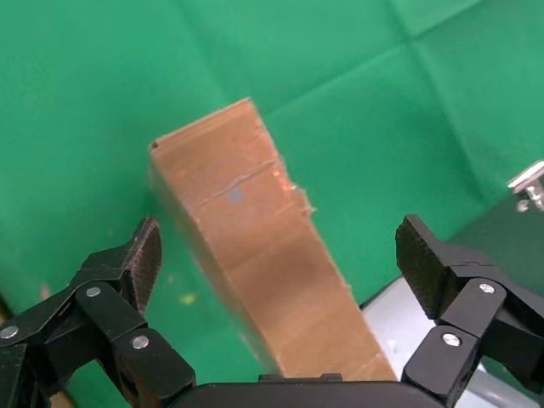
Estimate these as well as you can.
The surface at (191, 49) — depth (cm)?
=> It's about 42.3 centimeters away.
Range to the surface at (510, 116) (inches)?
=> 22.9 inches or so.
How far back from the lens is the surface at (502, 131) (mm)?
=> Roughly 577 millimeters.
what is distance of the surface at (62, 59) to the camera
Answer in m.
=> It's about 0.378 meters away.
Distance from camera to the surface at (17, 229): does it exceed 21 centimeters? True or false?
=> true
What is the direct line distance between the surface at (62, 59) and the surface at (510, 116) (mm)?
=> ~621 millimeters
